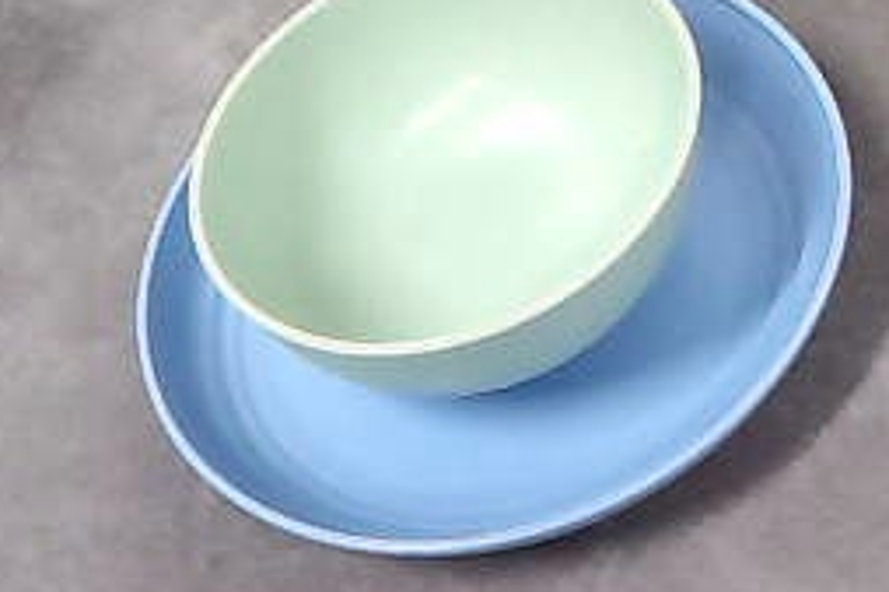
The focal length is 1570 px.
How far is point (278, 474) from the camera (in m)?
0.42
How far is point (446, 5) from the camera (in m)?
0.44
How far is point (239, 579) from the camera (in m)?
0.42
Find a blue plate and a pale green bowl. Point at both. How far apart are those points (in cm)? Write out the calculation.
Blue plate: at (358, 467), depth ≈ 41.8 cm
Pale green bowl: at (442, 162), depth ≈ 45.3 cm
Difference across the image ≈ 9.1 cm
Depth difference = 45.3 - 41.8 = 3.5 cm
Distance = sqrt(difference across the image^2 + depth difference^2) = sqrt(9.1^2 + 3.5^2) = 9.7 cm
